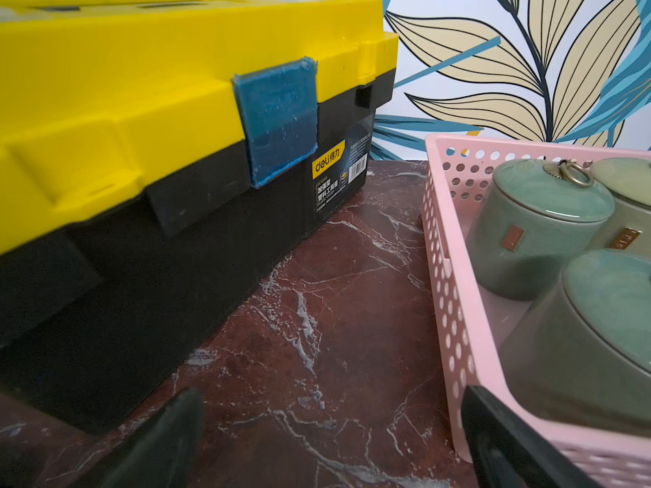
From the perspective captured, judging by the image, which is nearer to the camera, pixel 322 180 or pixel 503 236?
pixel 503 236

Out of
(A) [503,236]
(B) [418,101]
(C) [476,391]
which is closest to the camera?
(C) [476,391]

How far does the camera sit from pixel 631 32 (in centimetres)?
35.1

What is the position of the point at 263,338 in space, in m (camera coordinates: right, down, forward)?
(-0.047, 0.068, 0.211)

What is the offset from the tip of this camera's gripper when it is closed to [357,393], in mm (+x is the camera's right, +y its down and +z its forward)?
(19, 44, 88)

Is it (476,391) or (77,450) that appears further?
(77,450)

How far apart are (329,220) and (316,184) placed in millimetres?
67

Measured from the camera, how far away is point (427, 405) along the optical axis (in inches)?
7.01

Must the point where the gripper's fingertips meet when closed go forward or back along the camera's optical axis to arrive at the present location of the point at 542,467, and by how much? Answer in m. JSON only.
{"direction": "back", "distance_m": 0.035}

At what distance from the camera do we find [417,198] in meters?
0.345

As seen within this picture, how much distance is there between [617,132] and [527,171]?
0.409 metres

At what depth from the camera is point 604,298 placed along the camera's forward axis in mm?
130

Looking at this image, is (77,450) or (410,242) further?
(410,242)

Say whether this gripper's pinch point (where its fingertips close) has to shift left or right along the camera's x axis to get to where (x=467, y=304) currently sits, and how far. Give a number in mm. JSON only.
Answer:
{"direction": "right", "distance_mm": 70}

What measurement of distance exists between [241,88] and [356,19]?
0.451ft

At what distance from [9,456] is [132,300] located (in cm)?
12.3

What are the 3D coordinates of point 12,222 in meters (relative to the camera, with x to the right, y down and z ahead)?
(-0.094, -0.006, 0.085)

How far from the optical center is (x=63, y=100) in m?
0.093

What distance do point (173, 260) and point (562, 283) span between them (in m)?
0.211

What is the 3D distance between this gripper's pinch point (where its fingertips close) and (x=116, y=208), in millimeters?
103

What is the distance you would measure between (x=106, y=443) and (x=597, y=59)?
64.9 centimetres

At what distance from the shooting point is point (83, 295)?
0.115 meters

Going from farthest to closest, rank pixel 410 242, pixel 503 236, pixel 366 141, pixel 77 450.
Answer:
pixel 366 141 → pixel 410 242 → pixel 503 236 → pixel 77 450

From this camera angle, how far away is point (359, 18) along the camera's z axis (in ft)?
0.709

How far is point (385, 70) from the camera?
254 millimetres

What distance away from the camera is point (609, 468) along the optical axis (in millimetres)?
113

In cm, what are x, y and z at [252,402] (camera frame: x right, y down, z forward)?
(-4.7, 9.7, 17.9)
